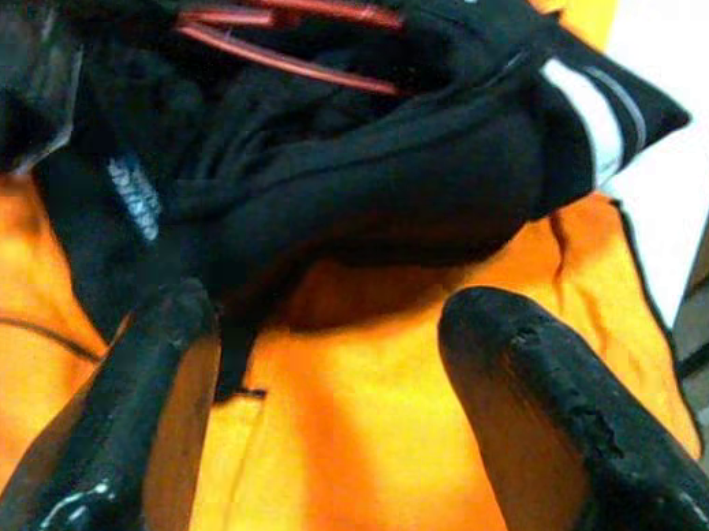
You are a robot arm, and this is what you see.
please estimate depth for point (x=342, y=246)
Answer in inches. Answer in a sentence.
The depth of point (x=342, y=246) is 7.4 inches.

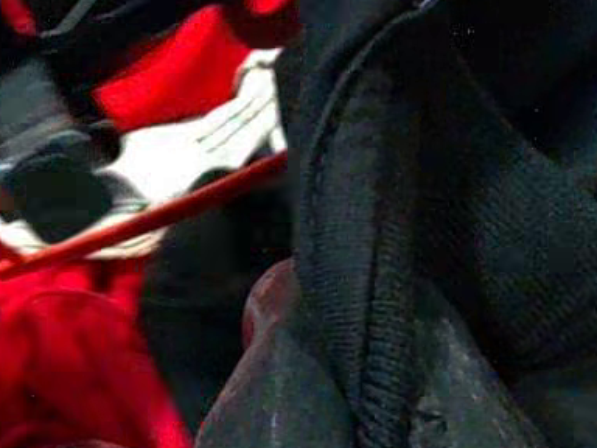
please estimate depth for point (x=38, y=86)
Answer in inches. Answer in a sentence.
The depth of point (x=38, y=86) is 4.1 inches.

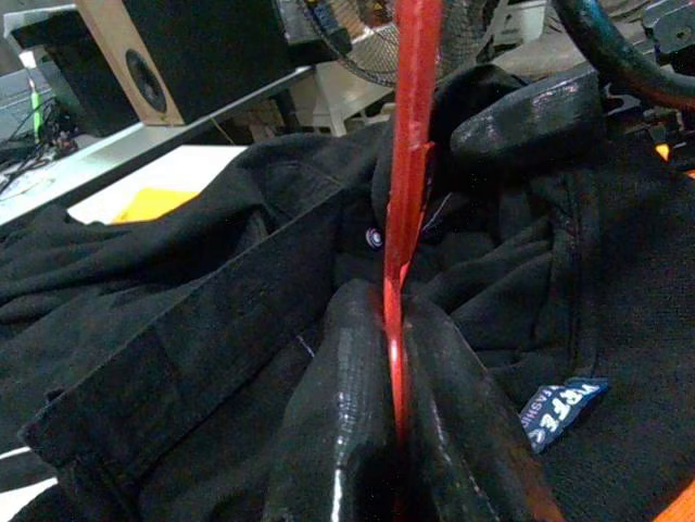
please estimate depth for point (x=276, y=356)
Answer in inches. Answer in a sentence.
The depth of point (x=276, y=356) is 6.9 inches.

